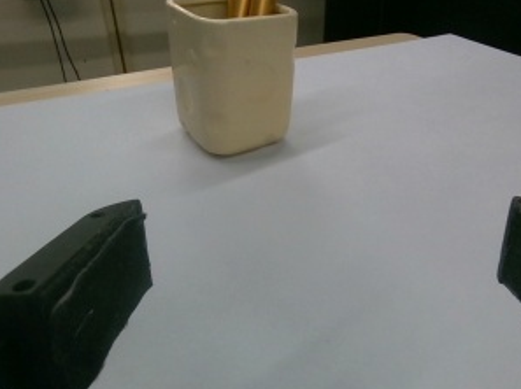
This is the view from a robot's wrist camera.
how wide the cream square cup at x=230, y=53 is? roughly 3.7 in
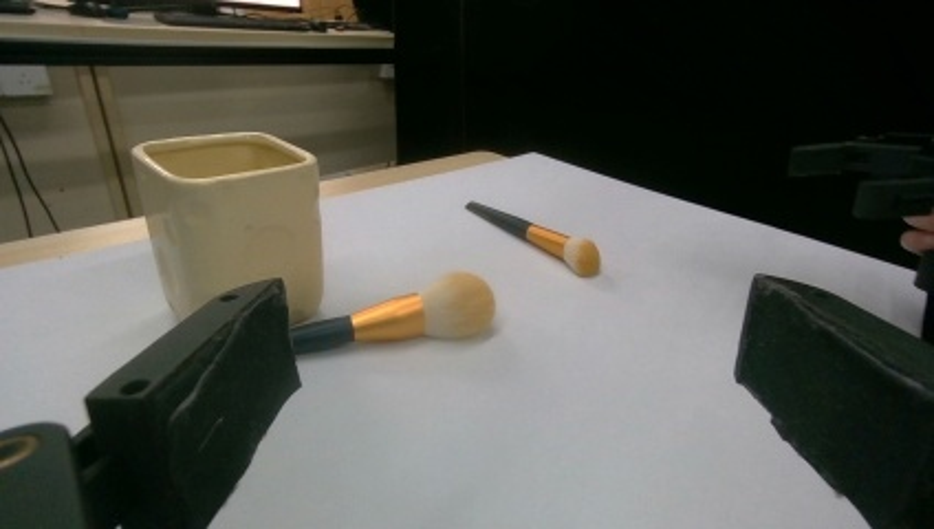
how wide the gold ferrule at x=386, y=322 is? roughly 0.9 in
